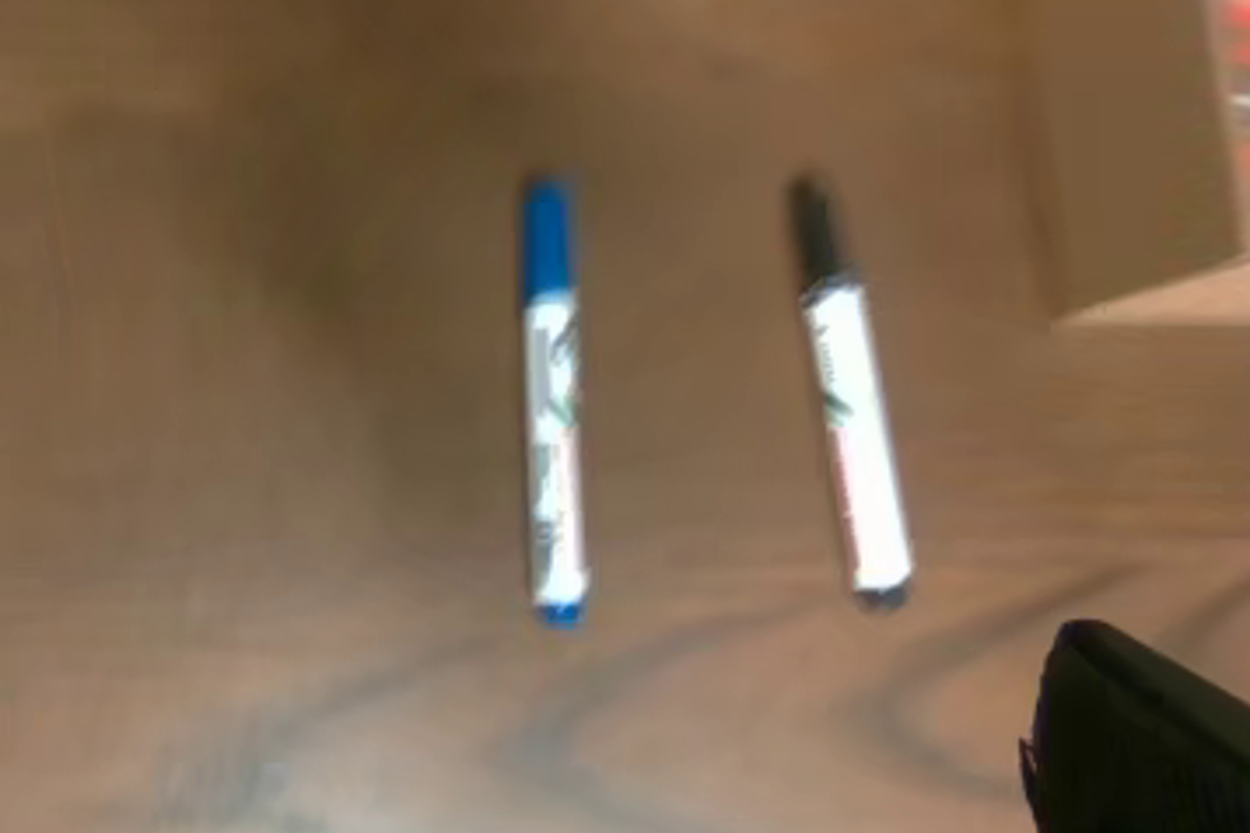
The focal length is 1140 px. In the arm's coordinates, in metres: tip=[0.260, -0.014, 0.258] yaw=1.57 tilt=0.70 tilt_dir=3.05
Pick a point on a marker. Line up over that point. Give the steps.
Marker: at (835, 313)
Going straight down, the gripper lands at: (424, 583)
Offset right in the picture ≈ 0.133 m
Offset up in the picture ≈ 0.088 m
Picture right, in the arm's axes = (cos(yaw), sin(yaw)) = (cos(1.57), sin(1.57)) = (0.001, 1.000)
Picture up, in the arm's axes = (-sin(yaw), cos(yaw)) = (-1.000, 0.001)
Move = offset right · picture right + offset up · picture up = 0.133 · (0.001, 1.000) + 0.088 · (-1.000, 0.001) = (-0.088, 0.133) m
New position = tip + move = (0.260, -0.014) + (-0.088, 0.133) = (0.172, 0.119) m
Length of the move = √((-0.088)² + 0.133²) = 0.159 m
Lined up already (within 0.02 m)? 0.159 ≥ 0.02, so no
